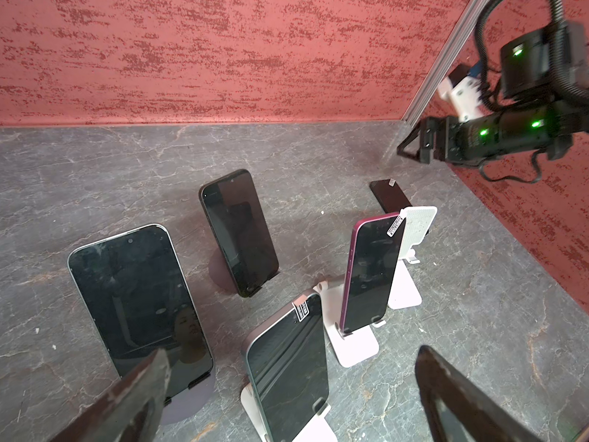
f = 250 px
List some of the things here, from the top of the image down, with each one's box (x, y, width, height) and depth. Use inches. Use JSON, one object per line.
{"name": "black smartphone", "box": [200, 169, 79, 128], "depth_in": 11.7}
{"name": "black smartphone", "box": [369, 179, 43, 34], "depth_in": 21.9}
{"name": "white phone stand", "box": [388, 206, 49, 103], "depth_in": 16.5}
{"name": "pink smartphone", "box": [337, 213, 68, 123], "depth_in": 10.8}
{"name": "black smartphone", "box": [68, 224, 146, 175], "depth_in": 8.0}
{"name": "purple phone stand", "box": [208, 248, 30, 46], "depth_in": 14.6}
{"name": "white phone stand", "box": [313, 276, 66, 92], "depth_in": 13.8}
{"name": "black smartphone", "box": [242, 290, 87, 152], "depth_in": 7.6}

